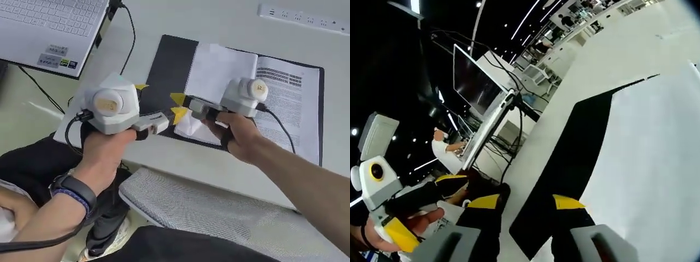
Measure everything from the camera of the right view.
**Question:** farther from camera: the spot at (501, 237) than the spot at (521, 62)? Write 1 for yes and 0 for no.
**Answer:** 0

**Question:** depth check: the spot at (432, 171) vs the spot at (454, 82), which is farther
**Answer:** Looks like the spot at (432, 171).

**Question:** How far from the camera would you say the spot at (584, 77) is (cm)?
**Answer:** Approximately 36.4 centimeters.

